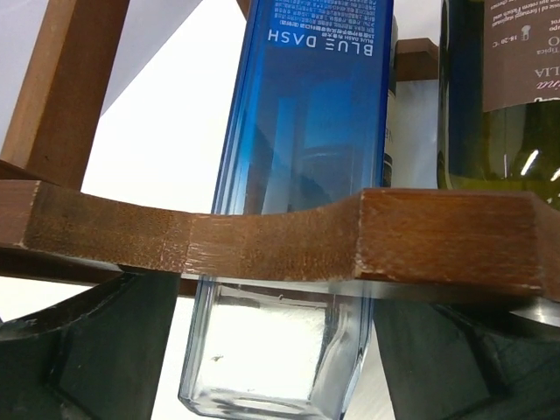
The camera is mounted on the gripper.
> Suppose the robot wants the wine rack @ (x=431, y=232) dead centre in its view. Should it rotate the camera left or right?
right
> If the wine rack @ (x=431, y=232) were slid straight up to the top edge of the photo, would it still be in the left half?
no
